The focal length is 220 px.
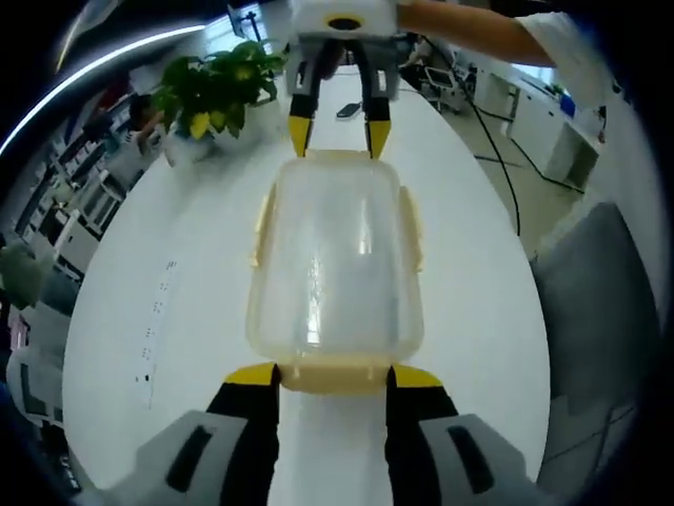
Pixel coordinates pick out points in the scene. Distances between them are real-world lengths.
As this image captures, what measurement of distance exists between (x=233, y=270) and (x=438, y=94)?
127.59 inches

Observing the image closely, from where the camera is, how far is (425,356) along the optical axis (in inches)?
8.34

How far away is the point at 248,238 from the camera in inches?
13.23

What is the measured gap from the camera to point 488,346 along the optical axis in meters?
0.201

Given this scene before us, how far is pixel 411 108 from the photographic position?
54.2 centimetres

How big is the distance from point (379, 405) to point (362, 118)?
0.632m

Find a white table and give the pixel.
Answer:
(137, 264)

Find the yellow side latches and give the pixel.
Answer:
(260, 227)

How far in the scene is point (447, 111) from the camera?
7.296 feet

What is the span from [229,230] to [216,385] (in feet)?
0.823

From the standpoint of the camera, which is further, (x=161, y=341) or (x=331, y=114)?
(x=331, y=114)

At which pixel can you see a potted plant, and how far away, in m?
(216, 90), 0.313 m

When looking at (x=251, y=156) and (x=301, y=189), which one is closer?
(x=301, y=189)

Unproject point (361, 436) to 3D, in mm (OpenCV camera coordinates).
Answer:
(29, 182, 176)

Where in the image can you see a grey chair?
(595,306)

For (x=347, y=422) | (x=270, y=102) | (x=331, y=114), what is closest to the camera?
(x=347, y=422)

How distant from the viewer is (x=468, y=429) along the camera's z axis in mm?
46

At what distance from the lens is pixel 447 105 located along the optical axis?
86.28 inches

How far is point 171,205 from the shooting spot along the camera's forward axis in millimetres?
450

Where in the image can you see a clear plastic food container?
(335, 258)

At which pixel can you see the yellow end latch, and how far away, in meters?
(334, 373), 0.109 meters

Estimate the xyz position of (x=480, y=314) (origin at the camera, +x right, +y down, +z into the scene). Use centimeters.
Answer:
(17.9, 6.5, 22.3)

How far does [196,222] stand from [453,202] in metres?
0.479
